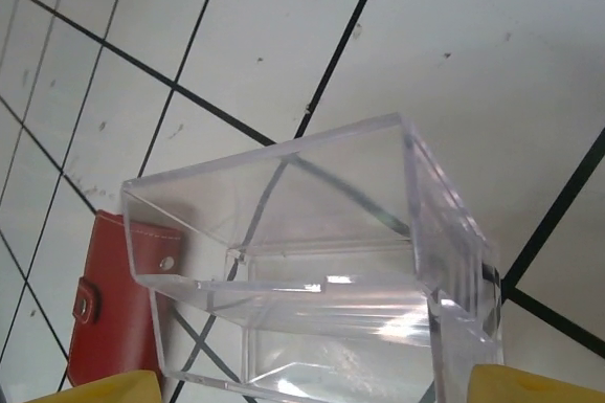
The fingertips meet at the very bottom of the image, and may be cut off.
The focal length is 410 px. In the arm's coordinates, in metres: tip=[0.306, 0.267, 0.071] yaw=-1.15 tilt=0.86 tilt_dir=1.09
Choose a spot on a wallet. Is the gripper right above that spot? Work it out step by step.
Wallet: pixel (113, 334)
Where the gripper would land: (413, 361)
Offset right in the image ~ -0.152 m
Offset up in the image ~ 0.007 m
Image right, in the arm's axes = (cos(yaw), sin(yaw)) = (cos(-1.15), sin(-1.15)) = (0.408, -0.913)
Image up, in the arm's axes = (-sin(yaw), cos(yaw)) = (0.913, 0.408)
Move = offset right * image right + offset up * image up = -0.152 * (0.408, -0.913) + 0.007 * (0.913, 0.408) = (-0.056, 0.142) m
Goal = tip + move = (0.306, 0.267) + (-0.056, 0.142) = (0.250, 0.409) m
Length of the move = sqrt((-0.056)**2 + 0.142**2) = 0.153 m
Lined up (within 0.02 m)? 0.153 >= 0.02, so no
